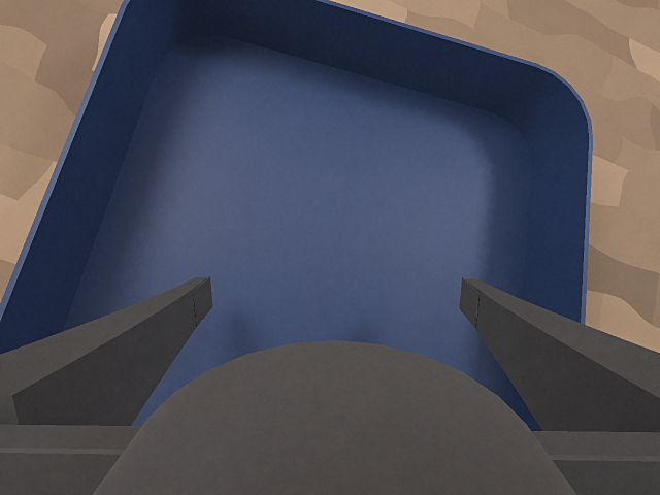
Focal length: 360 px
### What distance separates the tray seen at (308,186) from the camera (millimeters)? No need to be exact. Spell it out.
one hundred ninety-five millimetres

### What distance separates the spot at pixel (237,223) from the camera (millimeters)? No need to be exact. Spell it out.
one hundred eighty-five millimetres

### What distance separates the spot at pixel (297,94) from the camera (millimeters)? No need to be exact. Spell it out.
two hundred four millimetres

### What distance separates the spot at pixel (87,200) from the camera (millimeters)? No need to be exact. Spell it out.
one hundred sixty millimetres

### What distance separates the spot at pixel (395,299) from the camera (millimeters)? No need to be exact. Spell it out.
one hundred ninety millimetres

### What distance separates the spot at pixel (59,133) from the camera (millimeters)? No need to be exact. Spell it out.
one hundred eighty-four millimetres

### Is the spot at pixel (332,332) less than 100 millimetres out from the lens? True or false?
false

